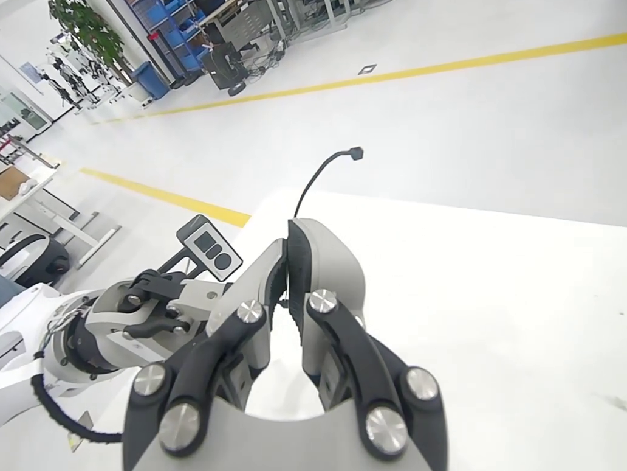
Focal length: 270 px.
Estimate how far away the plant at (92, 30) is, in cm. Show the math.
Physical span ~ 50.6 cm
Endpoints: (80, 43), (104, 19)
Span in pixels = sqrt((104 - 80)**2 + (43 - 19)**2) = 34 px
Distance from the camera = focal length * physical span / span in pixels = 270 * 50.6 / 34 = 401.8 cm
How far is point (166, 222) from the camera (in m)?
2.08
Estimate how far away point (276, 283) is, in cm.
10.3
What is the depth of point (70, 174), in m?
4.12
